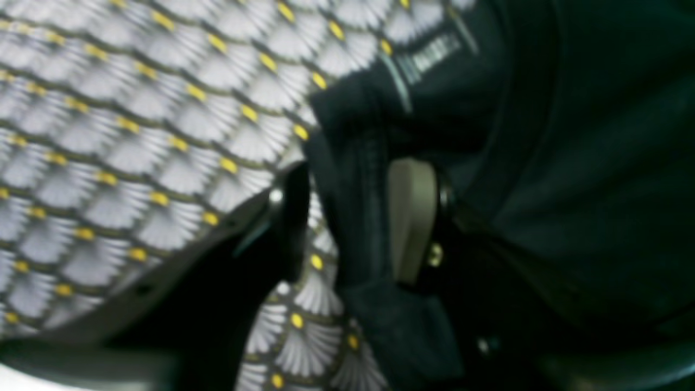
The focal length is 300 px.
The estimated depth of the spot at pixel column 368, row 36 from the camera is 15.6 cm.
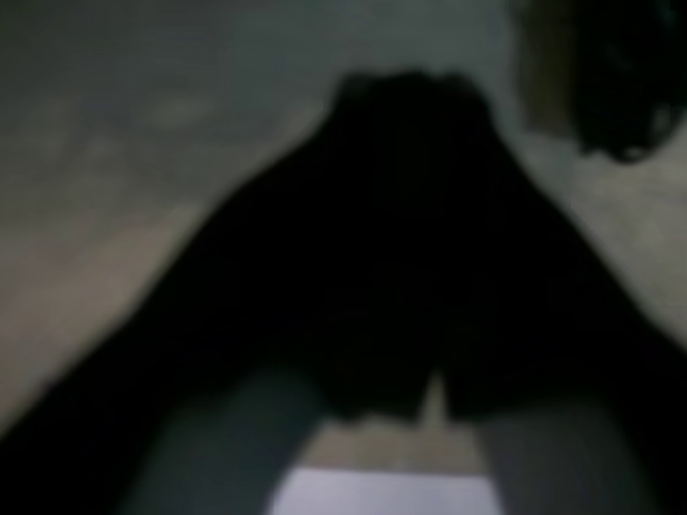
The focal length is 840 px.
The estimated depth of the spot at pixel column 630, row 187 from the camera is 73.4 cm.
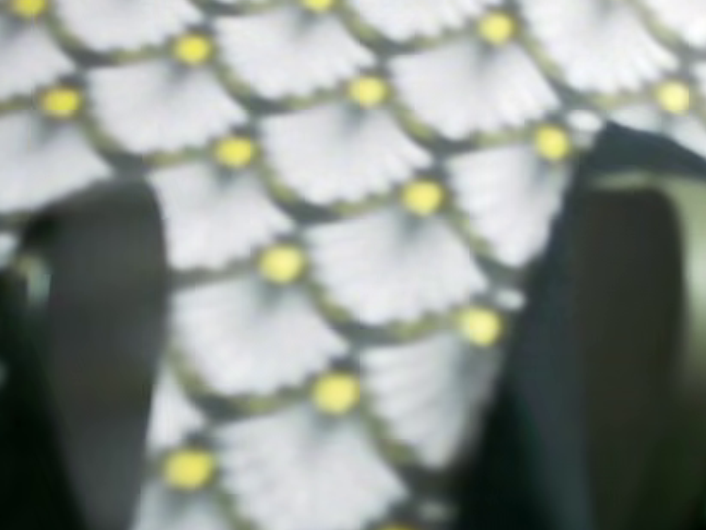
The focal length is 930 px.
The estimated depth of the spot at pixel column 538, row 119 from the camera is 18.3 cm.
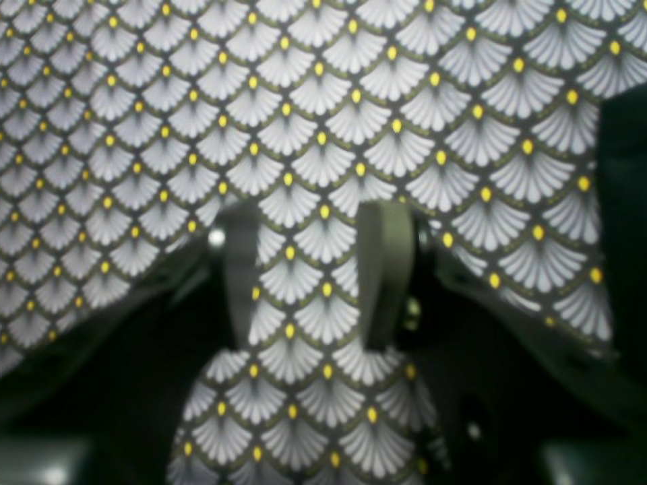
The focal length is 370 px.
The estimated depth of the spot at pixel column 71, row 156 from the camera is 23.5 cm.
